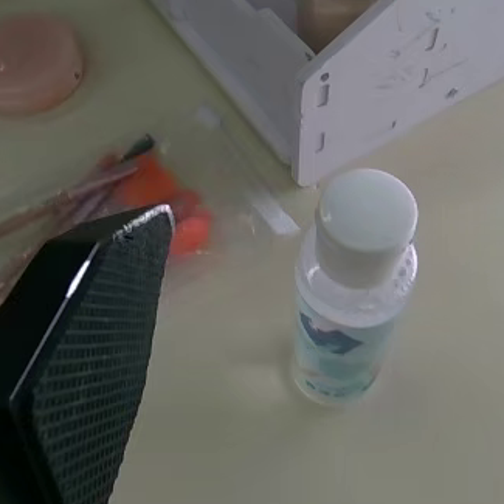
Q1. how wide the white cap at (366, 211) is? Measure in cm. Return JSON.
A1. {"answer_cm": 2.2}

Q2. From this vantage point, how far off is the pink disc at (20, 64)? Measure in cm. Return JSON.
A2. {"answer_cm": 27.9}

Q3. what is distance of the white cap at (366, 211) to the camera
Measure in cm. Return JSON.
A3. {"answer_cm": 13.8}

